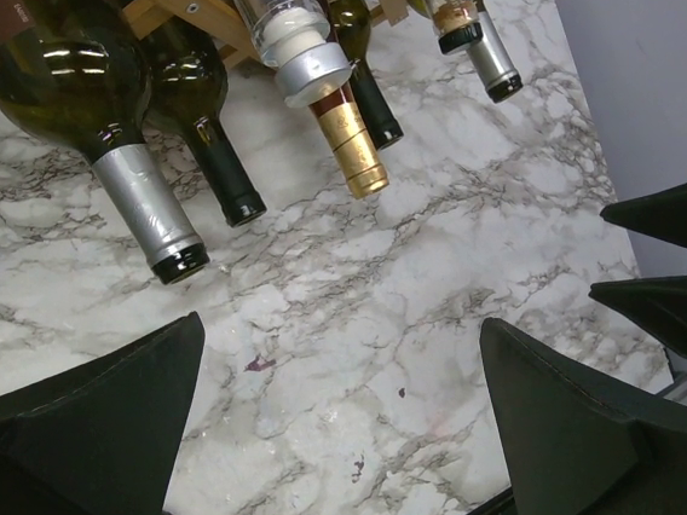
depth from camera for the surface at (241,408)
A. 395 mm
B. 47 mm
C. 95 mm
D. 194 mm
A.
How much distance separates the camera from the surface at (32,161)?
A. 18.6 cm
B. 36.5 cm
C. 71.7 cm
B.
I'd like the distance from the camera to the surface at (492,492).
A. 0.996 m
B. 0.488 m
B.
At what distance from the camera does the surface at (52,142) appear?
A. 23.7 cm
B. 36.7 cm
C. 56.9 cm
A.
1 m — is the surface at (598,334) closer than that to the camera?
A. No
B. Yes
B.
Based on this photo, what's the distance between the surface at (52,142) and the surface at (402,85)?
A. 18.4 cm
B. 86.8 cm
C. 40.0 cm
C.
